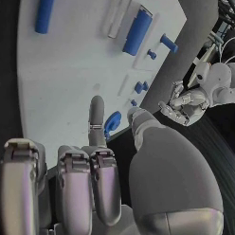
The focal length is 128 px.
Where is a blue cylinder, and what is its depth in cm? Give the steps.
Location: (137, 30)
Opposite edges: (127, 52), (147, 10)
Size in the image = √((147 − 127)² + (52 − 10)²) = 47 px
Physical size ≈ 6.2 cm
Distance = focal length × physical size / size in the image = 128 × 6.2 / 47 = 16.9 cm
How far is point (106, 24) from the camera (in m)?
0.16
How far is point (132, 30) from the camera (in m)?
0.17
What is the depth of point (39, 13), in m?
0.09
